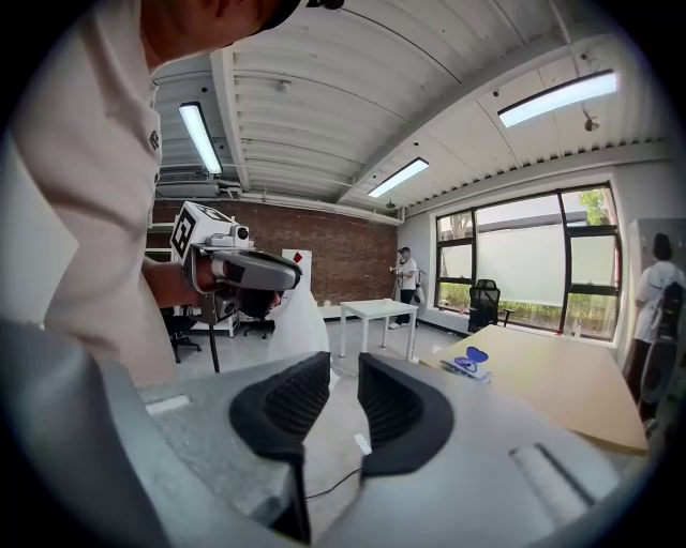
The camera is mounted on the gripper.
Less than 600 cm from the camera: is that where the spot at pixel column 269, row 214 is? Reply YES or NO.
YES
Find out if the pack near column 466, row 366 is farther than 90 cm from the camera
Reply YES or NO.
NO
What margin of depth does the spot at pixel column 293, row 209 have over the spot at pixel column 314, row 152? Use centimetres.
134 cm
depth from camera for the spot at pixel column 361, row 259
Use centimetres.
431 cm
